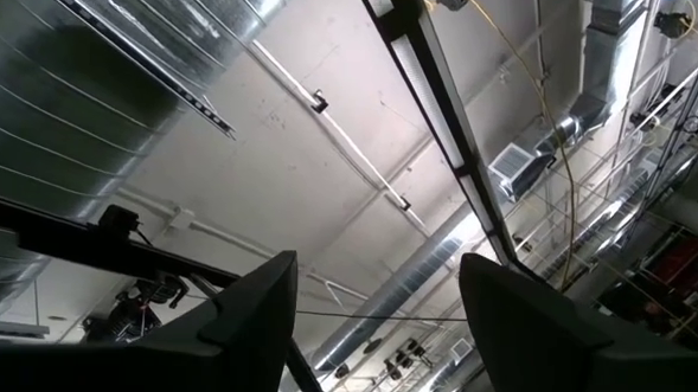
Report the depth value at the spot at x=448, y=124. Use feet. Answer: 6.5
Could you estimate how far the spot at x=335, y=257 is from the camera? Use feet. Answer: 11.9
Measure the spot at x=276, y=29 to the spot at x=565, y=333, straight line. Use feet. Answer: 7.5
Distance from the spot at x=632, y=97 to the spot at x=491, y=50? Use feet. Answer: 9.5
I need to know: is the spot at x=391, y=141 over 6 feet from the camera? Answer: yes
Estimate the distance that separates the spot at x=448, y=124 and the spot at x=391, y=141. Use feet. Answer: 3.7
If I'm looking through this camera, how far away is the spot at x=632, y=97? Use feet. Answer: 15.7
